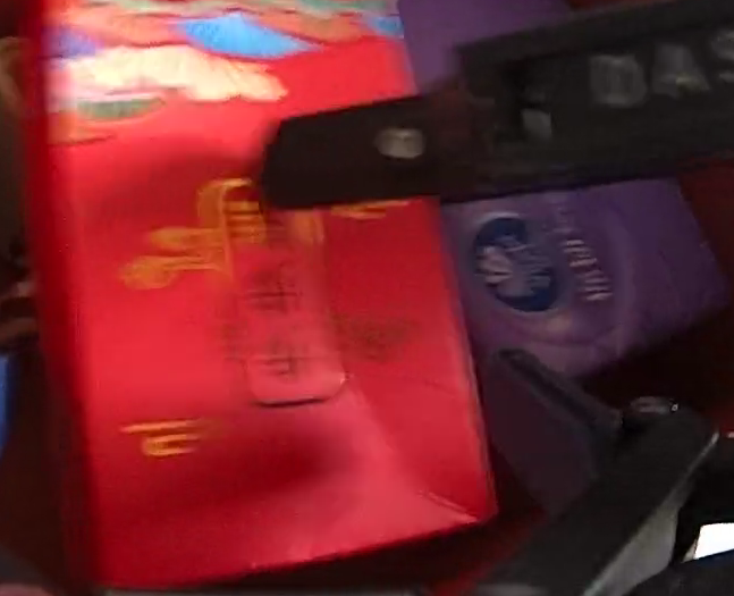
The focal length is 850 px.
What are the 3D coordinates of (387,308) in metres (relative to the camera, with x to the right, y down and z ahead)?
(0.004, 0.002, 0.156)

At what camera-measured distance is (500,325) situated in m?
0.205

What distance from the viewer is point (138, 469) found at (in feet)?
0.442

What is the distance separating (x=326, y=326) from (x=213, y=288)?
0.069ft

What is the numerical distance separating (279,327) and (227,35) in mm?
59

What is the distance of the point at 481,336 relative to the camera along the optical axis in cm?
20.3

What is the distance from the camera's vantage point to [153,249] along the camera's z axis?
14.4 centimetres

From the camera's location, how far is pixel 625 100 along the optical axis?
95 mm

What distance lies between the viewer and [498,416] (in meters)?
0.140

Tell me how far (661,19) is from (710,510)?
59mm

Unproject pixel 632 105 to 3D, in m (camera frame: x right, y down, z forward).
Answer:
(0.032, -0.022, 0.094)

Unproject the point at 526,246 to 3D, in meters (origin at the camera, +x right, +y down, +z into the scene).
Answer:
(0.041, -0.012, 0.214)

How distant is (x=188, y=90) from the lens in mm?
153

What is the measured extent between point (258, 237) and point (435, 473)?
54 mm

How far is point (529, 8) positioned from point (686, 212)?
0.269ft

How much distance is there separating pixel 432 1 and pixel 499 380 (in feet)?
0.474

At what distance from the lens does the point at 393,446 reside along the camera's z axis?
0.495 ft

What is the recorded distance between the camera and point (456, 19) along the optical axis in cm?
24.2
